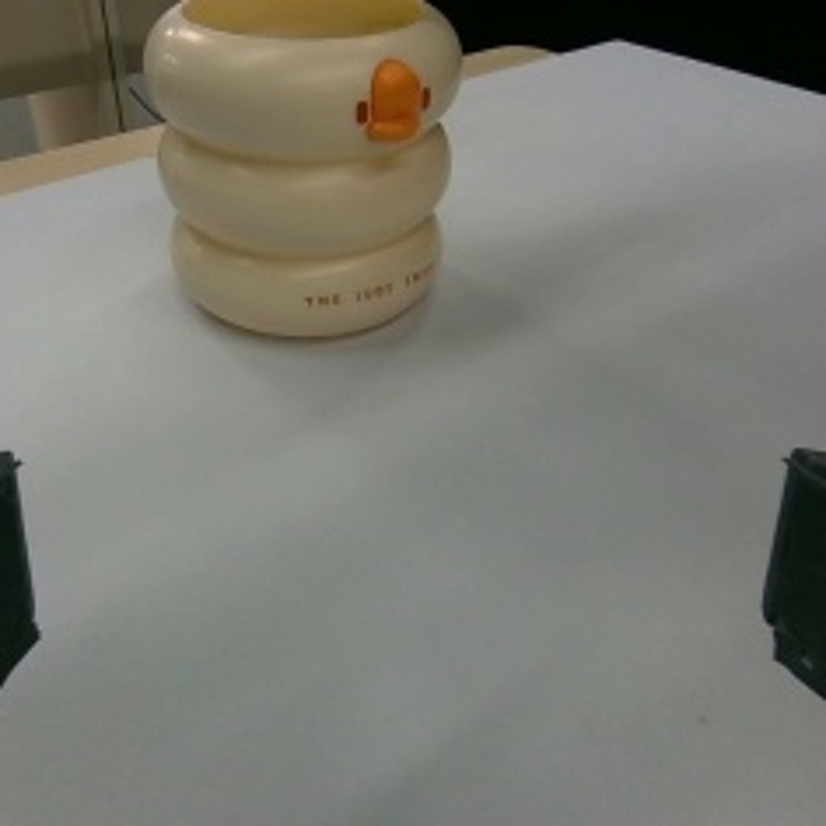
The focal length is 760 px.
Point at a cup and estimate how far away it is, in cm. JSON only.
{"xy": [302, 96], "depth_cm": 21.6}
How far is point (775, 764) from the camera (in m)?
0.161
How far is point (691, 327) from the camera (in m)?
0.289
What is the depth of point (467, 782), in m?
0.158
